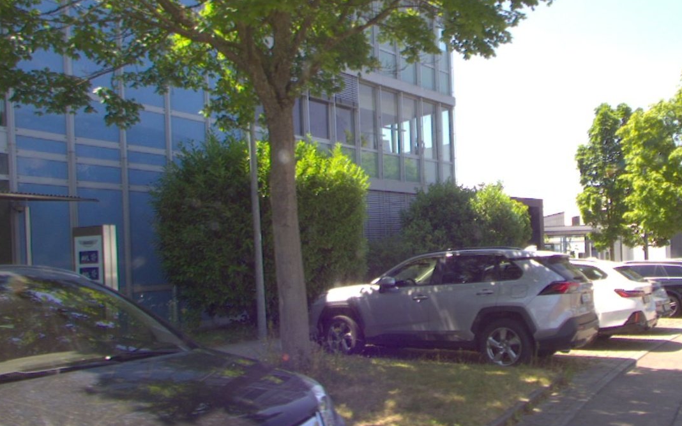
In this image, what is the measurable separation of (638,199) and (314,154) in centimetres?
1494

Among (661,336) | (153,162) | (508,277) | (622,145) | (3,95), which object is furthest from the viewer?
(622,145)

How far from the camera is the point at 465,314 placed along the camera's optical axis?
28.0ft

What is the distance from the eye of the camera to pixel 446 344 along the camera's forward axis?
8662 mm

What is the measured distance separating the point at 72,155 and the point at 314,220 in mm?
5253

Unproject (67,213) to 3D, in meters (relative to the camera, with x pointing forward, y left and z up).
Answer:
(13.99, 5.63, -0.04)

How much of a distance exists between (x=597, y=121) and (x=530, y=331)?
22645 millimetres

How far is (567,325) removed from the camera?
7.82 meters

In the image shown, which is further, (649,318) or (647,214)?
(647,214)

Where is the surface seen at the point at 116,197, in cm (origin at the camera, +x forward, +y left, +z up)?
(1490, 495, 31)

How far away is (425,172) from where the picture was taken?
24025 mm

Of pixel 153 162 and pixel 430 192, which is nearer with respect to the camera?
pixel 153 162

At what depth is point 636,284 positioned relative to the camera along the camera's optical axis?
9875 mm

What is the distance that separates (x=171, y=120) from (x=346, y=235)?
5.39 metres

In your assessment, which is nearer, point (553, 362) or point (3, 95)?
point (3, 95)

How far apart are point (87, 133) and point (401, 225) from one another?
10040 millimetres

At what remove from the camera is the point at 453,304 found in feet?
28.4

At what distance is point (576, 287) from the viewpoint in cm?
806

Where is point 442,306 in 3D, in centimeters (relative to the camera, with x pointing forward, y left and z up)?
(877, -146, -128)

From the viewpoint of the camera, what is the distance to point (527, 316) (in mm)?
7983

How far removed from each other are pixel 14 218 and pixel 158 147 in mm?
3757

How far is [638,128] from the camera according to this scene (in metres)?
23.2

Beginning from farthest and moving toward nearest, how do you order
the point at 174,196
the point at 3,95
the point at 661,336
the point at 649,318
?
the point at 174,196, the point at 661,336, the point at 649,318, the point at 3,95
